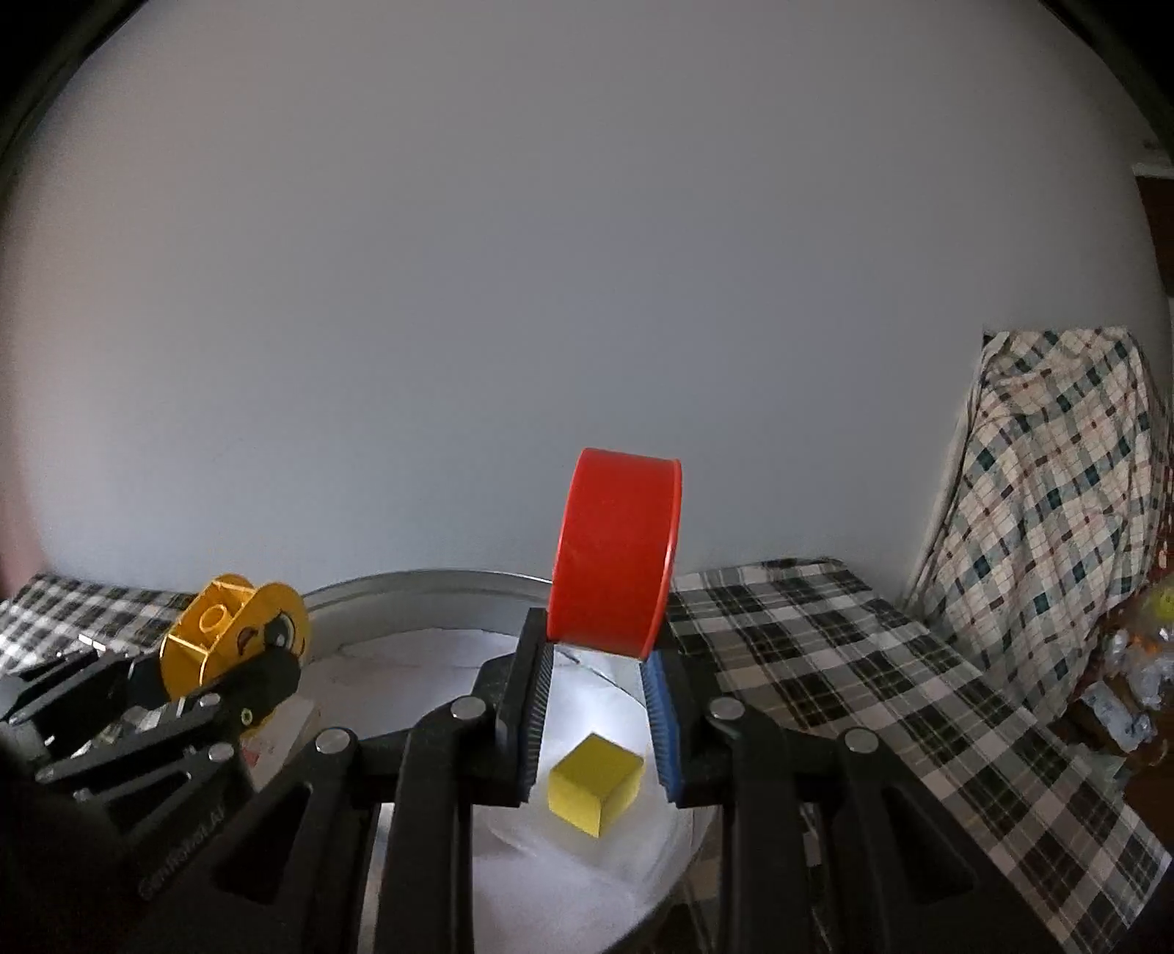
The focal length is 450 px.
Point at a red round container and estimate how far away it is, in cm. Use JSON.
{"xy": [617, 541], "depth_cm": 9.8}
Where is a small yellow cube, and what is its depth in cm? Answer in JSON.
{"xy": [593, 783], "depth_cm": 13.8}
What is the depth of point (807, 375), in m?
0.374
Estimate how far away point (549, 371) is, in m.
0.340
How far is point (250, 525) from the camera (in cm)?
33.3
